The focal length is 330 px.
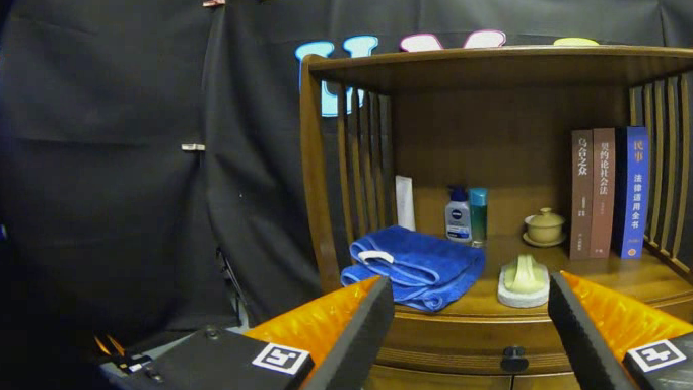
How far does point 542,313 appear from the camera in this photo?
14.01 inches

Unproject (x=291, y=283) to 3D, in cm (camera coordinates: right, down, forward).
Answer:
(-25.4, 42.0, 134.6)

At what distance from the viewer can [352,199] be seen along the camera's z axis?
545 millimetres

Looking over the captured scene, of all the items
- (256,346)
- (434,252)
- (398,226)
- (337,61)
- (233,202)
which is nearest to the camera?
(256,346)

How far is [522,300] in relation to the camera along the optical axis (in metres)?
0.373

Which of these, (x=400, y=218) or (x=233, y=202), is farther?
(x=233, y=202)

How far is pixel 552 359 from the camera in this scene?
0.349 meters

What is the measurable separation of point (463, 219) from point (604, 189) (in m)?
0.293

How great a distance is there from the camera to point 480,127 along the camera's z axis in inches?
25.03

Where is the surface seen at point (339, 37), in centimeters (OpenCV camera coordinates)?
(-6.2, -60.4, 103.4)

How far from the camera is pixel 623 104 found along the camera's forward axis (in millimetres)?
481

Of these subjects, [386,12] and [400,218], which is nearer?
[400,218]

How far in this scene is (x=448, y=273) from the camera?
1.440ft

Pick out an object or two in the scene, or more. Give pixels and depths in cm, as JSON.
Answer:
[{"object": "countertop", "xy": [628, 274], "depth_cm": 36.6}, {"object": "pale scrubbing brush", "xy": [523, 281], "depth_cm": 38.1}, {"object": "dark blue label", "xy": [458, 215], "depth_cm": 65.2}, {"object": "cabinet", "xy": [517, 229], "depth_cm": 65.2}, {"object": "white slip", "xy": [406, 201], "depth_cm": 65.7}, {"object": "drawer", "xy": [476, 345], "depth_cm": 39.4}]

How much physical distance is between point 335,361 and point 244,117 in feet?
4.202

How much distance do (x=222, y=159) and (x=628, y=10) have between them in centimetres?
162.5

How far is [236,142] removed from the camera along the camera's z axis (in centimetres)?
126.4

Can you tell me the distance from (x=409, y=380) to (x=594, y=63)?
0.574 m
